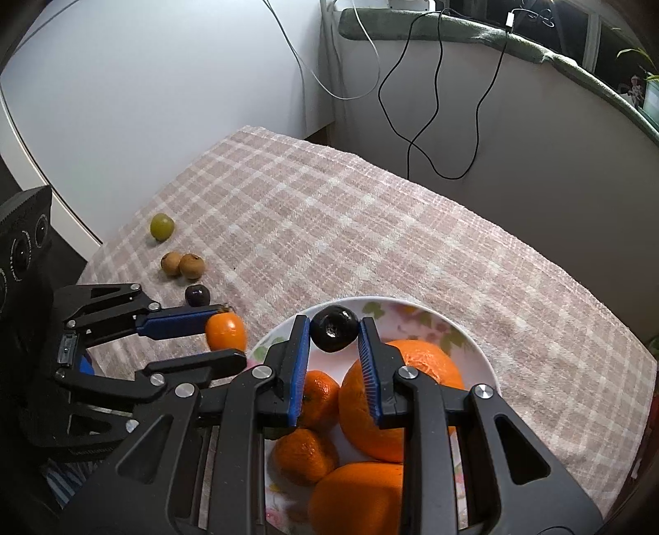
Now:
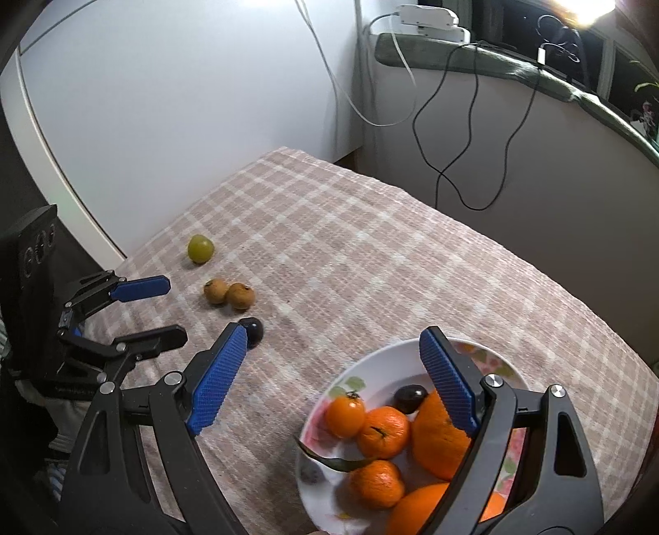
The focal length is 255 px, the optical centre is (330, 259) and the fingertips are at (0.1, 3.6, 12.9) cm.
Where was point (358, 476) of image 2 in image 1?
[280, 445]
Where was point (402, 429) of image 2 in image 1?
[326, 394]
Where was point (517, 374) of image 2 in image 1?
[473, 345]
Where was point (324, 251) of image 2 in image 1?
[272, 219]
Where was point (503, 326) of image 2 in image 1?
[461, 289]
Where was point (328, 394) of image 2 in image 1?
[253, 355]
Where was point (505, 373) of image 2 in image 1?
[456, 342]
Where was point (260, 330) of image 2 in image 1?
[206, 297]
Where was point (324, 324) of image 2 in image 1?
[265, 288]
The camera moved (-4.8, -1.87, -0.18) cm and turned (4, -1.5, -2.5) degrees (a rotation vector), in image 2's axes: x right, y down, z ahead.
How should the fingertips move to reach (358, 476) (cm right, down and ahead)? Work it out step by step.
Match in image 1: (280, 445)
Lens distortion: too large to triangulate
Estimated depth ≈ 11.3 cm
Right of the camera ≈ 1.7 cm
Down from the camera ≈ 13.4 cm
Offset = (right, down, depth) - fingertips = (1.7, 13.4, 11.3) - (0.1, 3.6, 12.9) = (1.6, 9.8, -1.6) cm
Between the fingers? no
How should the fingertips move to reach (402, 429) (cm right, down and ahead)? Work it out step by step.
Match in image 1: (326, 394)
Lens distortion: too large to triangulate
Estimated depth ≈ 13.0 cm
Right of the camera ≈ 4.5 cm
Down from the camera ≈ 10.7 cm
Offset = (right, down, depth) - fingertips = (4.5, 10.7, 13.0) - (0.1, 3.6, 12.9) = (4.4, 7.1, 0.1) cm
Between the fingers? no
